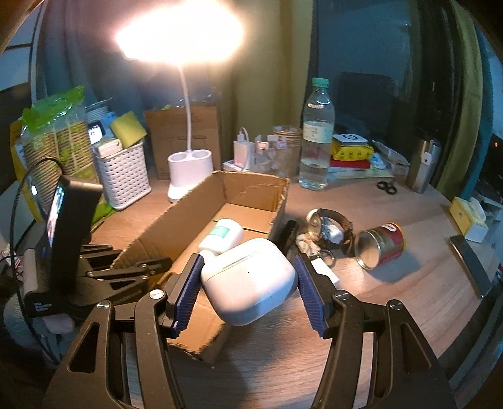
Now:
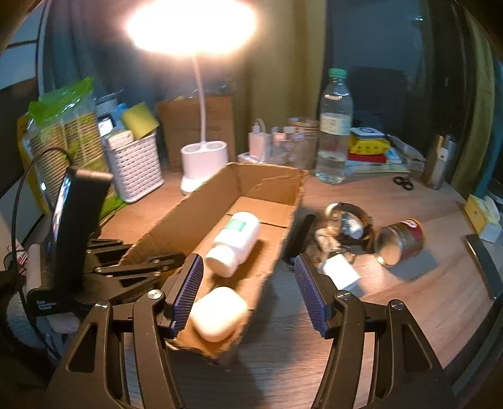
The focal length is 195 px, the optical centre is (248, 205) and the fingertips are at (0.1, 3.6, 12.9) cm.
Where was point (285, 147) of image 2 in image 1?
[268, 155]
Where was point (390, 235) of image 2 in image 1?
[370, 239]
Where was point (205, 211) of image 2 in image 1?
[191, 218]
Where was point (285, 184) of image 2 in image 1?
[268, 192]
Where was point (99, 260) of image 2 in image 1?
[91, 264]
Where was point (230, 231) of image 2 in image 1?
[215, 237]
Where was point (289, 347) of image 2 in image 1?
[271, 346]
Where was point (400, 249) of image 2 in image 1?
[379, 252]
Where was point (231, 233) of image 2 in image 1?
[215, 239]
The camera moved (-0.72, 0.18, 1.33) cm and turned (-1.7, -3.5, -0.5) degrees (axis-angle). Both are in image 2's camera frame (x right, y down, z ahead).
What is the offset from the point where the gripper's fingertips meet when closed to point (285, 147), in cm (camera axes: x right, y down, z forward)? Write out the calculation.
In image 1: (268, 155)
Lens distortion: small
With the camera's turn undone = (268, 155) rotated by (1.7, 3.5, 0.5) degrees = (281, 149)
Shift in x = 281 − 285 = -4 px, too small to triangulate
Estimated depth ≈ 34.6 cm
Right of the camera ≈ 6.9 cm
Down from the camera ≈ -10.9 cm
Offset = (right, down, depth) − fingertips = (6.9, -10.9, 34.6) − (0.1, 3.6, 12.9) = (6.8, -14.5, 21.7) cm
Between the fingers? no
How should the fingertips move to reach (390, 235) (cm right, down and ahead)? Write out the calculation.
In image 1: (370, 239)
Lens distortion: too large to triangulate
Estimated depth ≈ 19.3 cm
Right of the camera ≈ 17.8 cm
Down from the camera ≈ 3.7 cm
Offset = (right, down, depth) − fingertips = (17.8, 3.7, 19.3) − (0.1, 3.6, 12.9) = (17.7, 0.1, 6.4) cm
Between the fingers? no
